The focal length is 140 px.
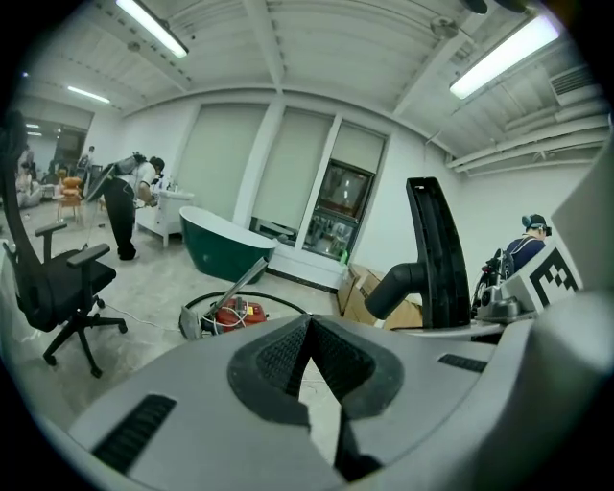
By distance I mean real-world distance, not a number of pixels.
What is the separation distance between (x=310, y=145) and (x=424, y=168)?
1.761 m

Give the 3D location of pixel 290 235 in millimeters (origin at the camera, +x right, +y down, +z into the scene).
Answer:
(-297, -116, 2248)

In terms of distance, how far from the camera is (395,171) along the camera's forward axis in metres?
1.742

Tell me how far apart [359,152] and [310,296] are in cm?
217.6

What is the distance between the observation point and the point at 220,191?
195.9 cm

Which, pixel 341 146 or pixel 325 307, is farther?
pixel 341 146

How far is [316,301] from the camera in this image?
173.6cm

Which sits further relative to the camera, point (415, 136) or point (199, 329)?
point (415, 136)

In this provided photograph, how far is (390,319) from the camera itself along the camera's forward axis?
0.848 meters

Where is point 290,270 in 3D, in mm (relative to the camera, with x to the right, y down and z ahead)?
(-271, 403, 2031)

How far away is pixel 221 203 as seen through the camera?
6.528 feet

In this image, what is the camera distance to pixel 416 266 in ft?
0.478

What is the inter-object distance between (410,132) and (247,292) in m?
3.134

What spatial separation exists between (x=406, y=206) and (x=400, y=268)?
2161 millimetres

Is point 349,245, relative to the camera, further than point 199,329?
Yes

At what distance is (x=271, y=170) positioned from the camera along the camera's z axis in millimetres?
1964

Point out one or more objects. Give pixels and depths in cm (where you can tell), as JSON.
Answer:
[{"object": "green tub", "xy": [222, 246], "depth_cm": 136.8}, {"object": "person", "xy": [126, 207]}, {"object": "nozzle", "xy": [436, 252], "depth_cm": 13.7}, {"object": "vacuum", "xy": [234, 314], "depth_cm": 60.5}]

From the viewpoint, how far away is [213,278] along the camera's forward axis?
1450 mm
